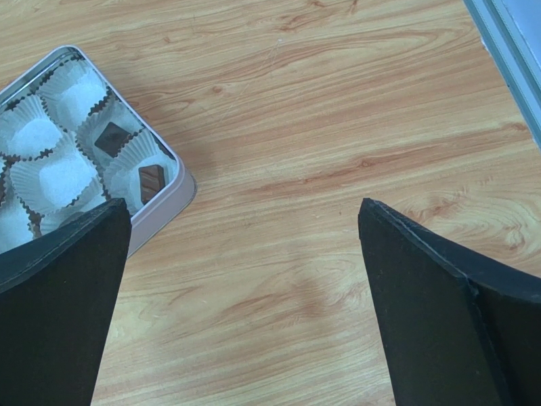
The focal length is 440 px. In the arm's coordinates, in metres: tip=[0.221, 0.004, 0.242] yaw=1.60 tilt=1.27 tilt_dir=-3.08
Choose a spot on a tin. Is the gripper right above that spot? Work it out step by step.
Tin: pixel (162, 208)
Going straight down, the gripper lands at: (276, 284)
Offset right in the picture ≈ -0.088 m
Offset up in the picture ≈ 0.059 m
Picture right, in the arm's axes = (cos(yaw), sin(yaw)) = (cos(1.60), sin(1.60)) = (-0.029, 1.000)
Picture up, in the arm's axes = (-sin(yaw), cos(yaw)) = (-1.000, -0.029)
Move = offset right × picture right + offset up × picture up = -0.088 × (-0.029, 1.000) + 0.059 × (-1.000, -0.029) = (-0.056, -0.090) m
New position = tip + move = (0.221, 0.004) + (-0.056, -0.090) = (0.165, -0.086) m
Distance to move = √((-0.056)² + (-0.090)²) = 0.106 m
Lined up (within 0.02 m)? 0.106 ≥ 0.02, so no
